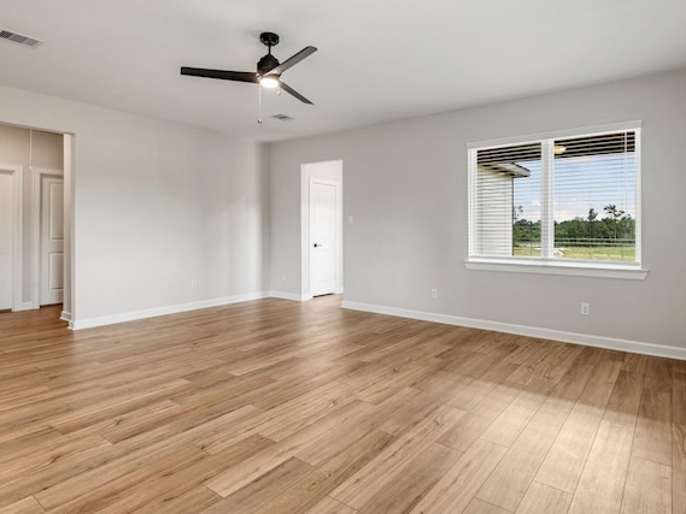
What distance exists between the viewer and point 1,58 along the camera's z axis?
149 inches

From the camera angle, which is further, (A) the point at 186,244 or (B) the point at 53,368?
(A) the point at 186,244

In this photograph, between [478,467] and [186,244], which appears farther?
[186,244]

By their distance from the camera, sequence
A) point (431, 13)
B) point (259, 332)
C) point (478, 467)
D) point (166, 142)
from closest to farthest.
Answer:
point (478, 467) < point (431, 13) < point (259, 332) < point (166, 142)

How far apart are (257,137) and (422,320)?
13.1ft

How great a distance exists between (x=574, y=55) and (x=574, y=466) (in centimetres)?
326

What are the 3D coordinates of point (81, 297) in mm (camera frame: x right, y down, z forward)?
(-3182, 499, 5189)

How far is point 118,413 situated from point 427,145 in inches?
177

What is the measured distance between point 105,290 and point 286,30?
4.03 meters

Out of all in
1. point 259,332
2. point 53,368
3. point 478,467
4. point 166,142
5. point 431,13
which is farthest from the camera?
point 166,142

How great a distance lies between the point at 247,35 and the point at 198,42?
0.45 metres

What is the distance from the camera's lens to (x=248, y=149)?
7149 millimetres

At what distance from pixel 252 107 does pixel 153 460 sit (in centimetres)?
417

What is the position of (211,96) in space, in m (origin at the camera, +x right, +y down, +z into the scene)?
(-1.48, -1.81, 4.77)

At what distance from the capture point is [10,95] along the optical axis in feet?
15.0

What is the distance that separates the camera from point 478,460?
215cm

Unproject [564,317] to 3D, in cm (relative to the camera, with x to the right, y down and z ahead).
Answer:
(241, 65, 448)

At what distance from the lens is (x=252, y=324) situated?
211 inches

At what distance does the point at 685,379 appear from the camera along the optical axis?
130 inches

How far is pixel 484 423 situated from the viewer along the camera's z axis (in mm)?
2576

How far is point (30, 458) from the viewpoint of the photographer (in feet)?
7.30

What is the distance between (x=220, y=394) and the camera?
307 centimetres

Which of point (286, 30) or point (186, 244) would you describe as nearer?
point (286, 30)
